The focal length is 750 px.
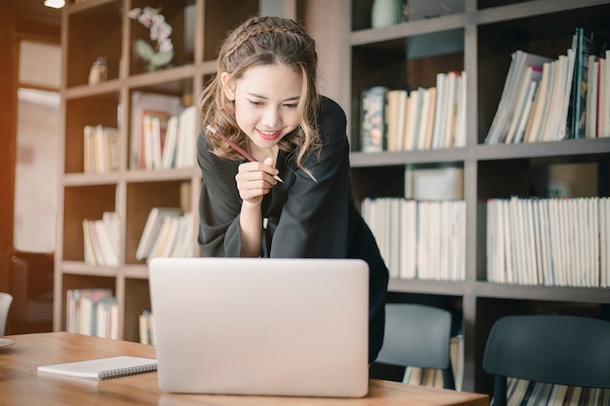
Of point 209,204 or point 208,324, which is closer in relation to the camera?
point 208,324

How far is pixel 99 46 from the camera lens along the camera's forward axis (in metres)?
4.14

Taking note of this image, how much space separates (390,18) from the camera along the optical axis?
2.83 m

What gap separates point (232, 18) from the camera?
11.5 ft

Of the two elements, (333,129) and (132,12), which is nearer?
(333,129)

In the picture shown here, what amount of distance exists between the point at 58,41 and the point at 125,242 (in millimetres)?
2233

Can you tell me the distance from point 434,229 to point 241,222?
116cm

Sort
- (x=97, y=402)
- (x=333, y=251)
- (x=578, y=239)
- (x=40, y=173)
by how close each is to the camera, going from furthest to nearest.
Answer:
(x=40, y=173) > (x=578, y=239) > (x=333, y=251) > (x=97, y=402)

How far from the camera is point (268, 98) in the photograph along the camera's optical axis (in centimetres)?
158

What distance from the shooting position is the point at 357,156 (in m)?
2.81

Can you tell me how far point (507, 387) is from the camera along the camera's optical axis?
2.48 m

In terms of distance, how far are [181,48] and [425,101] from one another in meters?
1.56

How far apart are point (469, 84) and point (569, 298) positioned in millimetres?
777

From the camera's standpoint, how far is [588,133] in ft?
7.74

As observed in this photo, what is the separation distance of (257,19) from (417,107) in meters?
1.14

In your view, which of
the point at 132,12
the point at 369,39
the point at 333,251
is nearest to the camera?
the point at 333,251

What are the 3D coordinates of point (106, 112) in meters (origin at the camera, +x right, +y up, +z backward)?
(-1.10, 0.50, -4.16)

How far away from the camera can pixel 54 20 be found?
16.9ft

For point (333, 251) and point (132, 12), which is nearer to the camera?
point (333, 251)

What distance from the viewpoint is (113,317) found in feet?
12.2

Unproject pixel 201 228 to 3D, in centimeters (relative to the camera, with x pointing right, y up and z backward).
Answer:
(-25, -6, -181)

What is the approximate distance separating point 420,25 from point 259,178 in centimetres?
136

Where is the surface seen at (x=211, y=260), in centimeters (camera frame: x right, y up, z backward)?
(-14, -9, -114)
